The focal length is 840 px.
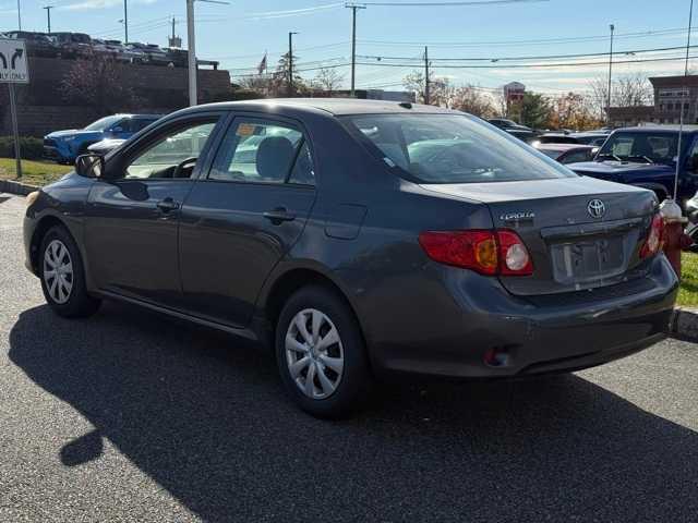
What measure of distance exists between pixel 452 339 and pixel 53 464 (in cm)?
187

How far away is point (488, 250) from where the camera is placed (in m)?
3.73

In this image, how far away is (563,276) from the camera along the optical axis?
3926 millimetres

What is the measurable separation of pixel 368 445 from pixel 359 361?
40 centimetres

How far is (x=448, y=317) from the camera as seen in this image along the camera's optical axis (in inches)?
147

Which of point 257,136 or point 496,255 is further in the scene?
point 257,136

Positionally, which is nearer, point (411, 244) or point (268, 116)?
point (411, 244)

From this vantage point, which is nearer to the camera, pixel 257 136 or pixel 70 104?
pixel 257 136

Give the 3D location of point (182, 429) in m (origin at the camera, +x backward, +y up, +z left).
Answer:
(-4.19, -0.84, 0.83)

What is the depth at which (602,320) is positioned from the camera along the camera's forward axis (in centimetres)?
395

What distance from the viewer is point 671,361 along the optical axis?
553cm

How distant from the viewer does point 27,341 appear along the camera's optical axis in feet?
18.7

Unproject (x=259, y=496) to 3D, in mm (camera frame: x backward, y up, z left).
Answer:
(-3475, -969, 371)

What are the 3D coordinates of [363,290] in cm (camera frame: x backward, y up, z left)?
(-401, -14, -7)

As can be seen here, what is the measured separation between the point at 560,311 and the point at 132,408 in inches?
89.8

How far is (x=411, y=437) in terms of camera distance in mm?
4152

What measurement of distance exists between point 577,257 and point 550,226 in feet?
0.78

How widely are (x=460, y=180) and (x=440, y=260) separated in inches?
27.2

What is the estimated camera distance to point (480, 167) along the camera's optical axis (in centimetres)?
455

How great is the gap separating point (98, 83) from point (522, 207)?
39.9 metres

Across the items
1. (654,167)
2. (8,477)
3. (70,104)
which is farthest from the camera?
(70,104)

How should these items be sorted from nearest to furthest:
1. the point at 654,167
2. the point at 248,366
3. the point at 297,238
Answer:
the point at 297,238 → the point at 248,366 → the point at 654,167

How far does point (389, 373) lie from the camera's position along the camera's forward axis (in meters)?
4.02
